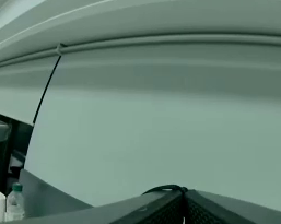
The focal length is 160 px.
Q1. Less than 1500 mm from the camera: is that where the point at (202, 127) is?
A1. yes

Q2. please estimate depth for the point at (178, 182)
Report lengths in mm.
A2. 582 mm

Q3. How far is the point at (144, 117) from me, looking through this camera, in mm?
A3. 736 mm

Q4. I'd like the distance from the camera to the point at (65, 81). Report lengths in mm.
A4. 1101 mm

Q5. Quick one: depth of the point at (247, 140), in mm?
A5. 510 mm

Q6. closer to camera: the point at (88, 114) or the point at (61, 55)?
A6. the point at (88, 114)

